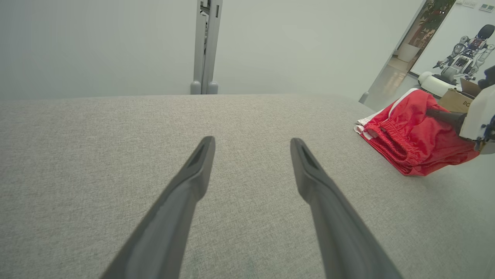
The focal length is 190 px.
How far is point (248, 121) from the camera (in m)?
0.338
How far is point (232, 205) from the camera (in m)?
0.204
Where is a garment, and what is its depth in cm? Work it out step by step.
Location: (413, 136)
Edge pixels: (390, 105), (438, 169)
Apparent span = sqrt((438 - 390)**2 + (169 - 105)**2) = 80 px
Actual span ~ 14.7 cm
Depth = focal length * actual span / apparent span = 190 * 14.7 / 80 = 34.9 cm
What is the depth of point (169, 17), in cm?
55.9
